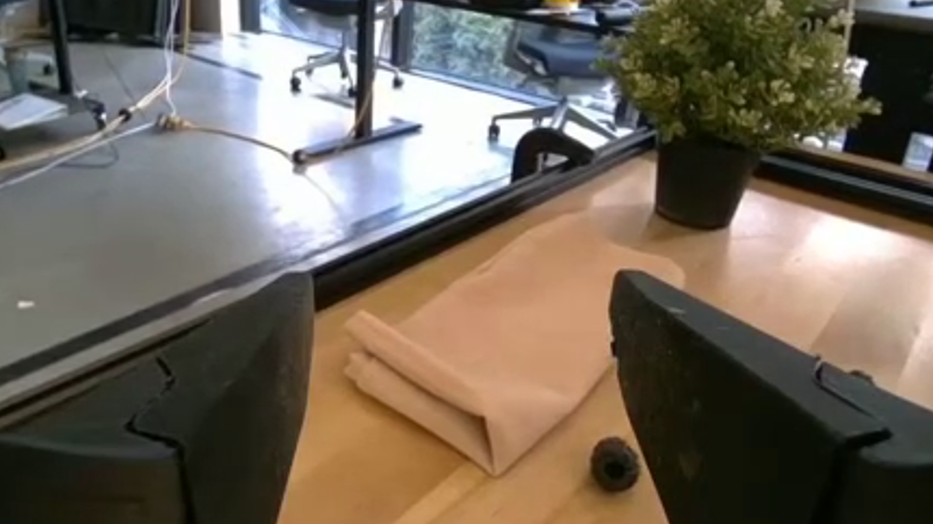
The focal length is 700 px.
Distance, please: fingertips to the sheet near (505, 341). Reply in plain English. The separation between the fingertips and the sheet measures 31.5 cm.
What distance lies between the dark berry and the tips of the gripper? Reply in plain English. From the fingertips, the distance to the dark berry comes to 25.2 cm.
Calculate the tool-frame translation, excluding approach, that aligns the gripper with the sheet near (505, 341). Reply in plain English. In the end effector's frame, pointing the fingers straight at the sheet near (505, 341) calls for a shift of 4.9 cm to the right and 17.1 cm down.
